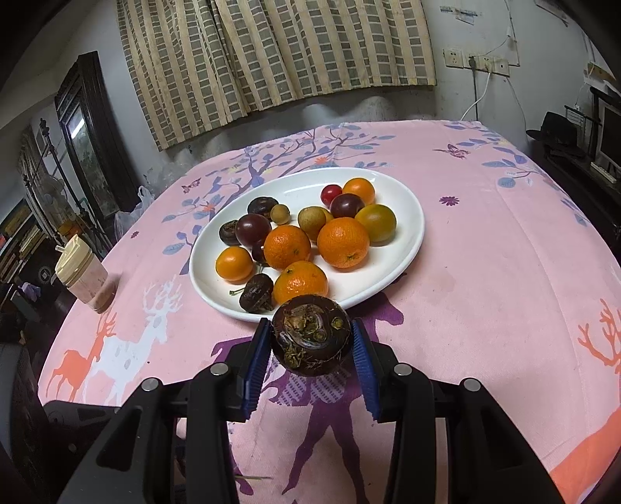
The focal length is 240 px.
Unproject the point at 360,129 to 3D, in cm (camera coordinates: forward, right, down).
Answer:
(53.3, 12.3, -34.4)

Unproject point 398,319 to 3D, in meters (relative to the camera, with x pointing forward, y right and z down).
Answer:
(0.174, 0.067, 0.043)

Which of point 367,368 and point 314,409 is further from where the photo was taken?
point 314,409

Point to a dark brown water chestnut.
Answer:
(310, 335)

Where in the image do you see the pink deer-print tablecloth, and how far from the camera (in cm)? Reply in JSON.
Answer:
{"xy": [485, 290], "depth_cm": 16.3}

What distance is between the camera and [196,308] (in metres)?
0.235

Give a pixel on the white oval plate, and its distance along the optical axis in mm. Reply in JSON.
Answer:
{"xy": [404, 236], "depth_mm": 221}

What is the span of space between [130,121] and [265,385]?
1735 mm

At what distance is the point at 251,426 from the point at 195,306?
14.6cm

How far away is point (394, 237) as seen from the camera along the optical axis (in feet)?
0.758

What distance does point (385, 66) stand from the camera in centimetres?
61.1

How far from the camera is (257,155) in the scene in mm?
564

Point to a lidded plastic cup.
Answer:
[83, 277]

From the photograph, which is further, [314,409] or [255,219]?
[255,219]

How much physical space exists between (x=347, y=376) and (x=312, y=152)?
0.451m

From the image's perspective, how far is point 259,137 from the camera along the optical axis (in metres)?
1.045

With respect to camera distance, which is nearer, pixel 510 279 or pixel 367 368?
pixel 367 368

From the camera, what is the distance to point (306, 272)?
0.180m

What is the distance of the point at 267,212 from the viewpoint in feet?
0.987

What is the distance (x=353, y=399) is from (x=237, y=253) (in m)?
0.166

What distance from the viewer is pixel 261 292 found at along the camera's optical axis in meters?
0.184
